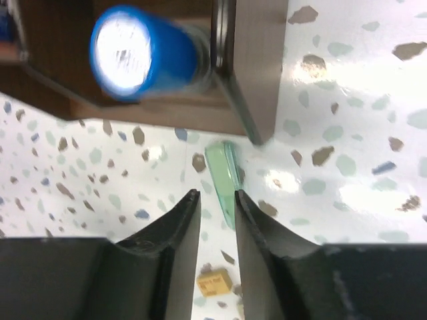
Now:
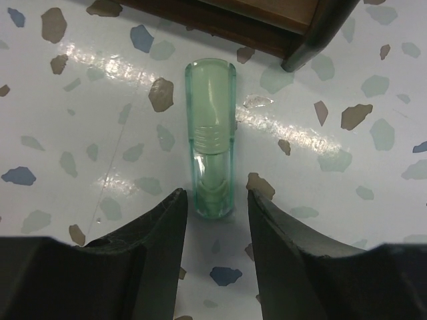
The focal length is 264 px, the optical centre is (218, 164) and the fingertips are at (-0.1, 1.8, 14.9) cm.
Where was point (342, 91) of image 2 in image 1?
[308, 140]
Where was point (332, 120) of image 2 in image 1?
[306, 161]
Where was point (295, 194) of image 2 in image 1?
[291, 211]
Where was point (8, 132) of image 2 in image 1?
[131, 193]
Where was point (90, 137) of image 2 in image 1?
[168, 191]
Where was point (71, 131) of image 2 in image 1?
[159, 189]
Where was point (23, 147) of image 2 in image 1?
[139, 199]
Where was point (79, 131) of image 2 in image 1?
[163, 188]
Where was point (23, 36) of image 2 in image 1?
[126, 144]
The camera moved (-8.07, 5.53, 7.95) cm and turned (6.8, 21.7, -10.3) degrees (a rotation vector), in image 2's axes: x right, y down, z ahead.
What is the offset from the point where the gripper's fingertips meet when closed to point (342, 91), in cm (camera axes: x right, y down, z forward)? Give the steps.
Same point in image 1: (308, 140)
Lens distortion: small
Without the rotation = (308, 140) rotated by (-6.8, -21.7, 10.3) degrees = (205, 179)
Disparity in x = 205 - 342 = -137 px
Pixels from centre = 205 - 218 = -13 px
Depth = (focal length · move right - pixels from centre · move ahead) / disparity = (264 · (-8.07) - (-13) · 7.95) / (-137) = (-2130.48 - (-103.35)) / (-137) = -2027.13 / (-137) = 14.8 cm
Right of the camera = (x - centre x) · depth / focal length = (342 - 218) · 14.8 / 264 = 7.0 cm
Down from the camera = (y - centre y) · depth / focal length = (91 - 164) · 14.8 / 264 = -4.1 cm
From the fingertips = (right, down, depth) - fingertips = (7.0, -4.1, 14.8) - (-0.1, 1.8, 14.9) = (7.1, -5.9, -0.1) cm
Would closing now pinch that exact spot? no
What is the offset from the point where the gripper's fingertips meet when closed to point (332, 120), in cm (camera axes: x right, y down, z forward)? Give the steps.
Same point in image 1: (306, 161)
Lens distortion: small
Without the rotation = (306, 161) rotated by (-6.8, -21.7, 10.3) degrees = (200, 198)
Disparity in x = 200 - 332 = -132 px
Pixels from centre = 200 - 218 = -18 px
Depth = (focal length · move right - pixels from centre · move ahead) / disparity = (264 · (-8.07) - (-18) · 7.95) / (-132) = (-2130.48 - (-143.1)) / (-132) = -1987.38 / (-132) = 15.1 cm
Right of the camera = (x - centre x) · depth / focal length = (332 - 218) · 15.1 / 264 = 6.5 cm
Down from the camera = (y - centre y) · depth / focal length = (120 - 164) · 15.1 / 264 = -2.5 cm
From the fingertips = (right, down, depth) - fingertips = (6.5, -2.5, 15.1) - (-0.1, 1.8, 14.9) = (6.6, -4.3, 0.2) cm
Would closing now pinch that exact spot? no
